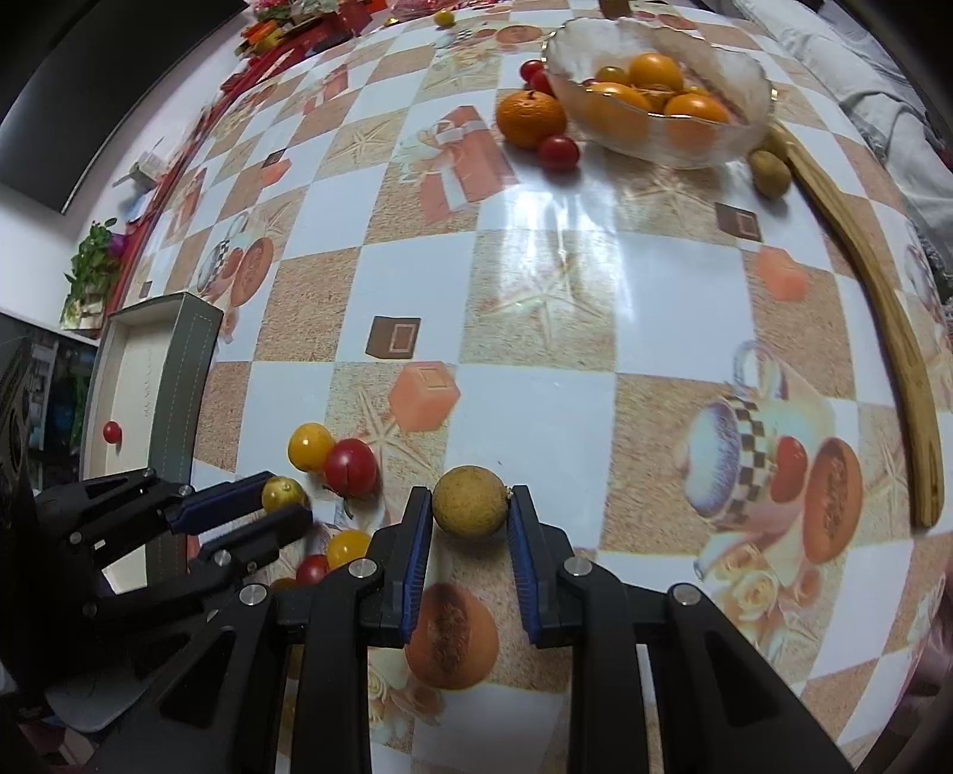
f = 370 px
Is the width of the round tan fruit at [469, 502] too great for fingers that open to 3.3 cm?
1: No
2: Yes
1

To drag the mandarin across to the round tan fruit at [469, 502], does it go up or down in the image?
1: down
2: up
1

